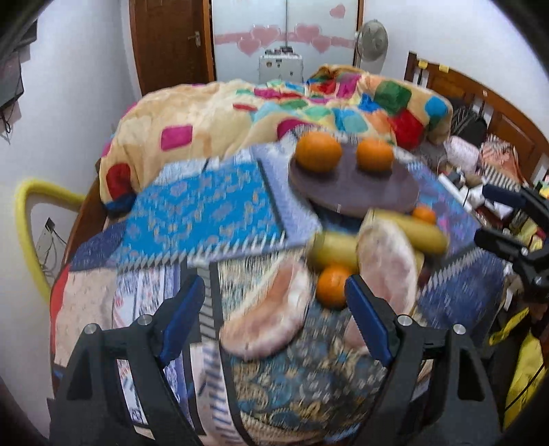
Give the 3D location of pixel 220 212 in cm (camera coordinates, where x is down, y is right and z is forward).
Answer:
(-1.1, -6.9, 25.9)

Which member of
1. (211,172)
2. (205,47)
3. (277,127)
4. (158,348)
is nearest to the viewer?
(158,348)

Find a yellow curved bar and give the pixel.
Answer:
(22, 222)

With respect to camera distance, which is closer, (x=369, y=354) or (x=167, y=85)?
(x=369, y=354)

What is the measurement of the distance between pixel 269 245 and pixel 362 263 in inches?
3.87

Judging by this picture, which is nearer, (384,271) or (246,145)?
(384,271)

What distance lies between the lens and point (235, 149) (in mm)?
479

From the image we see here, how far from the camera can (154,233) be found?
0.237 metres

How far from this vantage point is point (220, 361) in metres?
0.139

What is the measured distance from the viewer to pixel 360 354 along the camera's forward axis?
0.137 metres

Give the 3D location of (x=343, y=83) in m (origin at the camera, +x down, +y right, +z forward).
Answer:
(-0.646, 0.323, 0.800)

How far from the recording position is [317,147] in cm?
26.7

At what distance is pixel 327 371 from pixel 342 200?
7.51 inches

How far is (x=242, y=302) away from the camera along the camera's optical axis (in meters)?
0.177

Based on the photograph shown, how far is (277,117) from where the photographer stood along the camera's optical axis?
0.477m

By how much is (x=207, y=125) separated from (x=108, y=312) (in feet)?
1.599

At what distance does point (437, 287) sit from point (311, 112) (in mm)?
580

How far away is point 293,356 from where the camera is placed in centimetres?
14.2

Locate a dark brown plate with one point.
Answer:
[353,196]

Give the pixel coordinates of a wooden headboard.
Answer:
(498,113)
